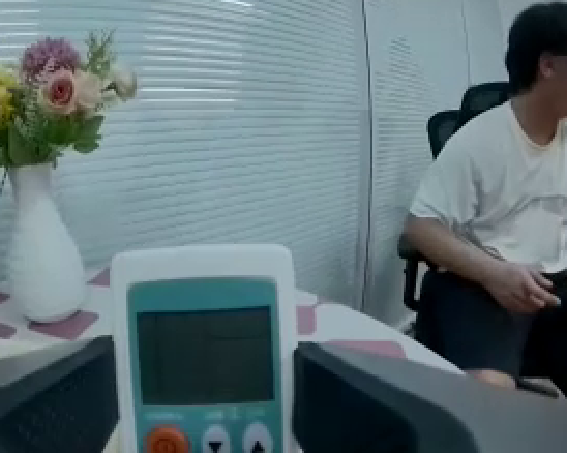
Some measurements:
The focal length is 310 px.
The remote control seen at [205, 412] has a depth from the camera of 8 cm.
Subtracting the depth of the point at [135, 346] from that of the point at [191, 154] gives 54 cm.
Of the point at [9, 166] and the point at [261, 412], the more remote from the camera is the point at [9, 166].
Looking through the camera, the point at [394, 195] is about 120 cm away.
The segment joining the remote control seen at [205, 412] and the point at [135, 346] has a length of 3 cm.
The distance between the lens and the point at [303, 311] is 41 cm.
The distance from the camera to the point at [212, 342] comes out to 9 cm.
